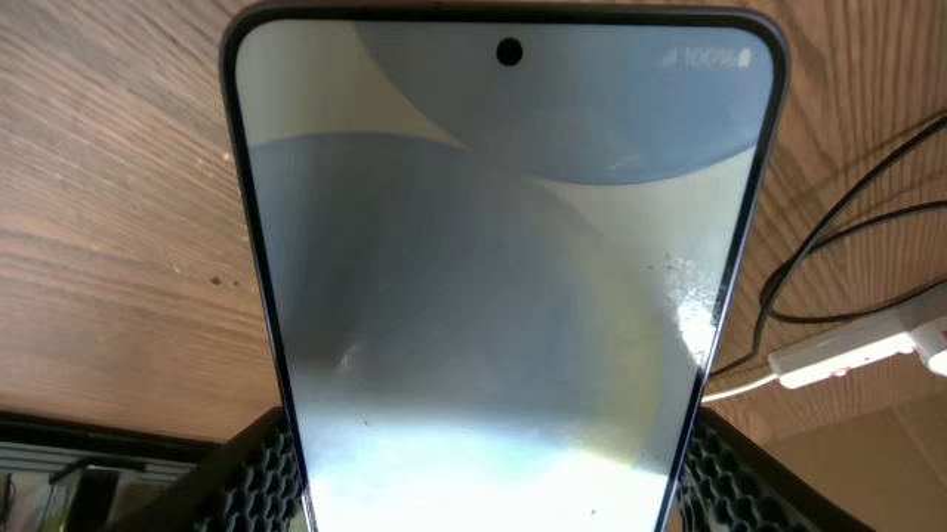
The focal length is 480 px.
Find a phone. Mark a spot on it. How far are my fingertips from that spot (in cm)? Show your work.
Where the fingertips would meet: at (469, 436), depth ≈ 9.5 cm
Phone: at (500, 154), depth ≈ 6.7 cm
Forward = object depth − fingertip depth = 6.7 − 9.5 = -2.8 cm
Right of the fingertips ≈ 0.5 cm
Down from the fingertips ≈ -4.9 cm
Total distance = √(forward² + right² + down²) = √((-2.8)² + 0.5² + (-4.9)²) = 5.7 cm
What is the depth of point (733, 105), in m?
0.064
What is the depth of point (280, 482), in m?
0.082
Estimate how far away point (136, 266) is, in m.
0.225
